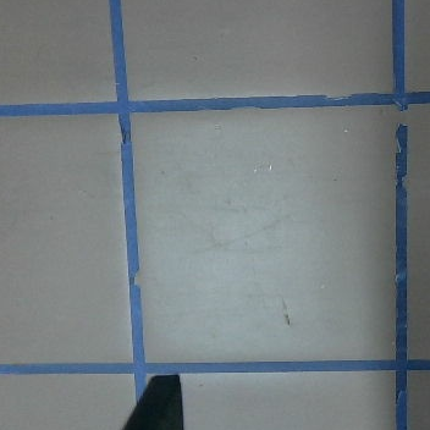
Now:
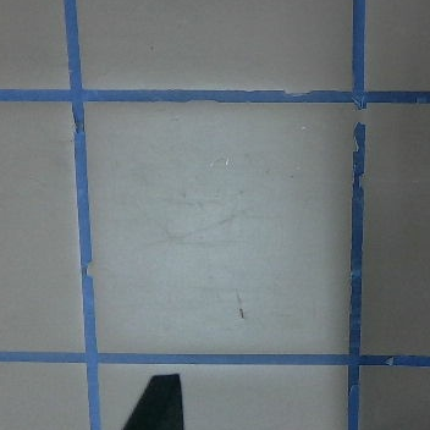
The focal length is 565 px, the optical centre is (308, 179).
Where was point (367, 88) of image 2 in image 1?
[407, 89]
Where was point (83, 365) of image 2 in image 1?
[131, 376]
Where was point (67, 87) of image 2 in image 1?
[114, 99]
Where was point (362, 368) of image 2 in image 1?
[409, 373]
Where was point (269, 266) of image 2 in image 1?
[314, 271]
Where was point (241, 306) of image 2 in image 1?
[287, 311]
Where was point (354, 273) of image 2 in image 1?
[400, 275]
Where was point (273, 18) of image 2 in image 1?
[312, 25]
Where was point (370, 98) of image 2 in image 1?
[411, 99]
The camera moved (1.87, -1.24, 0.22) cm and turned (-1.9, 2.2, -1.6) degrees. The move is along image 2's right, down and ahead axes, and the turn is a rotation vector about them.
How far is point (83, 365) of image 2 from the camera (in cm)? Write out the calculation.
Match in image 1: (131, 376)
Lens distortion: small
With the camera's turn undone = (131, 376) rotated by (1.9, -2.2, 1.6) degrees = (104, 352)
Disparity in x = 104 - 83 = 21 px
Pixels from centre = 104 - 308 = -204 px
Depth = (focal length · move right - pixels from centre · move ahead) / disparity = (565 · 1.87 - (-204) · 0.22) / 21 = (1056.55 - (-44.88)) / 21 = 1101.43 / 21 = 52.4 cm
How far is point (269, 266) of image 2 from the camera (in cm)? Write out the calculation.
Match in image 1: (314, 271)
Lens distortion: small
With the camera's turn undone = (314, 271) rotated by (1.9, -2.2, 1.6) degrees = (290, 252)
Disparity in x = 290 - 269 = 21 px
Pixels from centre = 290 - 308 = -18 px
Depth = (focal length · move right - pixels from centre · move ahead) / disparity = (565 · 1.87 - (-18) · 0.22) / 21 = (1056.55 - (-3.96)) / 21 = 1060.51 / 21 = 50.5 cm
